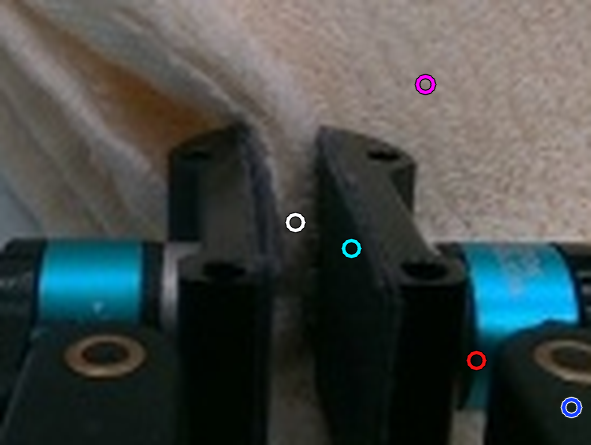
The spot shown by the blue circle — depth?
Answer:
0.070 m.
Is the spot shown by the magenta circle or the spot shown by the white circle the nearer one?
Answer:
The spot shown by the white circle.
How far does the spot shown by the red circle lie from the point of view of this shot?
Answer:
0.082 m.
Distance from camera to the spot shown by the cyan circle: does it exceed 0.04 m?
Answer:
Yes.
